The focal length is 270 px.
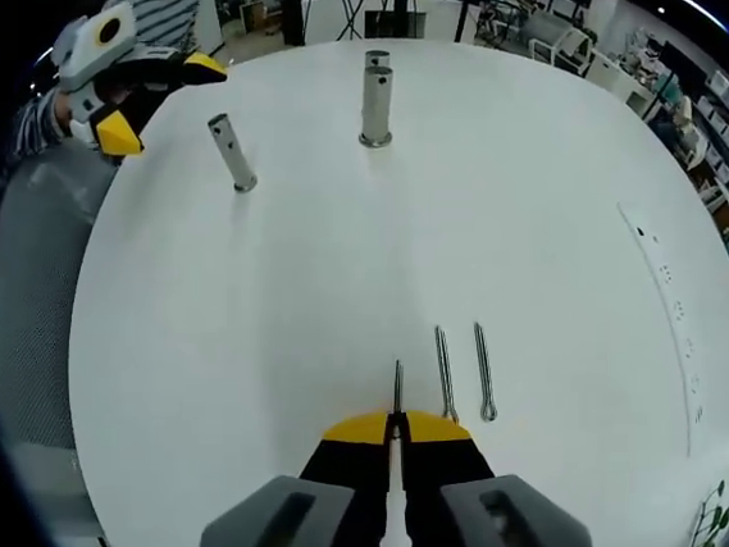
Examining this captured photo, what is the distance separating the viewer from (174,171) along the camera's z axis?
20.9 centimetres

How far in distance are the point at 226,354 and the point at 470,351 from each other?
0.441 feet

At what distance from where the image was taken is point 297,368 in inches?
5.13

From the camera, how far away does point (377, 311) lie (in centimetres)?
14.3

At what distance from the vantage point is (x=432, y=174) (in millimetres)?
187

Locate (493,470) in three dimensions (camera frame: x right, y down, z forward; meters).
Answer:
(0.066, 0.102, 0.101)

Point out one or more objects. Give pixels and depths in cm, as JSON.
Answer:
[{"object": "held cotter pin", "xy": [397, 384], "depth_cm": 12.5}]

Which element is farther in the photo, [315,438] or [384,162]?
[384,162]

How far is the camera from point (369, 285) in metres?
0.15

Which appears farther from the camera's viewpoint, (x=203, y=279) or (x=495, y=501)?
(x=203, y=279)

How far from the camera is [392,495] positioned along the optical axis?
3.94 inches

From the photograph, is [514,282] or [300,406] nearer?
[300,406]

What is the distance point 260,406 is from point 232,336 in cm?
4.3

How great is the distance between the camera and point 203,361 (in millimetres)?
131

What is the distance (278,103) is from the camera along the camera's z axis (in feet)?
0.81

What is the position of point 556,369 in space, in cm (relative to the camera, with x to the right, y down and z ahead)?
(11.3, 5.5, 12.3)

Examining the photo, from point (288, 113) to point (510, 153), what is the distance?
0.22 meters

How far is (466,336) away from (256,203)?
163 mm
